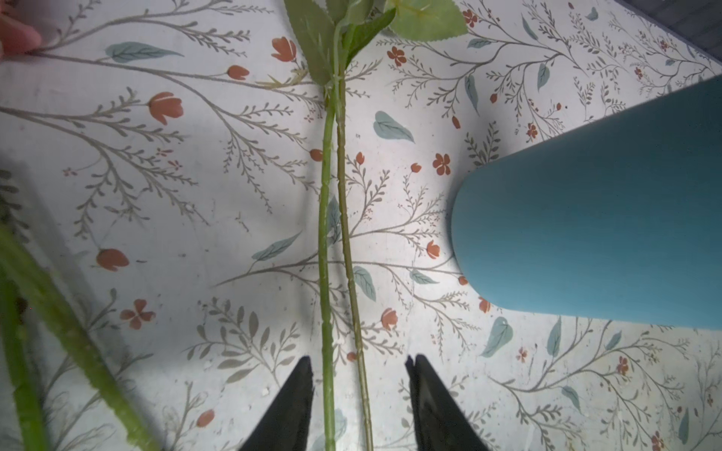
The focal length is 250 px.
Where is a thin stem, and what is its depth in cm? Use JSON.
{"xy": [327, 327], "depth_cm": 13.4}
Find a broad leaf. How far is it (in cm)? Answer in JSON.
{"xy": [427, 19], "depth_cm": 15.5}
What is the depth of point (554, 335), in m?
0.205
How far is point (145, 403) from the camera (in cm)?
11.4
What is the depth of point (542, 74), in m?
0.242
